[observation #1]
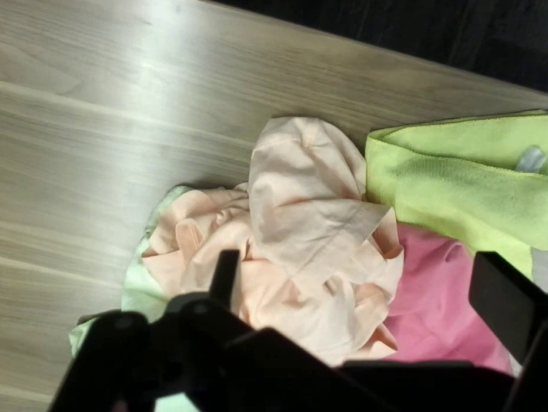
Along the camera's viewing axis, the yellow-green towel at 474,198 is 0.374 metres out.
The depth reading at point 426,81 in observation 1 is 0.382 metres.
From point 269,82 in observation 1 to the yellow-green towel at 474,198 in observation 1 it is 0.205 metres.
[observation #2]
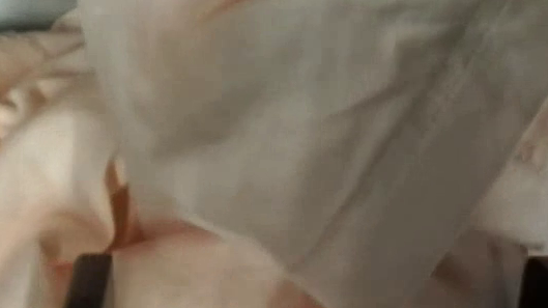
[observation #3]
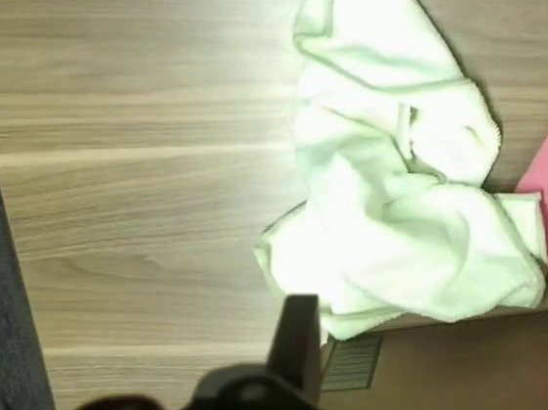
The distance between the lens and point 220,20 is 0.508 metres.
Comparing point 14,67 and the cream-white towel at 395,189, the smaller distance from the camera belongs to the cream-white towel at 395,189.
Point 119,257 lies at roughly 0.589 metres from the camera.
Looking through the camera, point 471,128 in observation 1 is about 0.387 metres away.
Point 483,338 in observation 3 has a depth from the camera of 0.494 metres.
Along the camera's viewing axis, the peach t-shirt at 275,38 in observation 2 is 0.160 metres out.
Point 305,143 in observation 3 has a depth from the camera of 0.501 metres.
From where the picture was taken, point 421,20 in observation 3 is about 0.455 metres away.
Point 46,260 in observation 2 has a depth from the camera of 0.170 metres.
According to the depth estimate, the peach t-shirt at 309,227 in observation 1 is 0.346 metres from the camera.
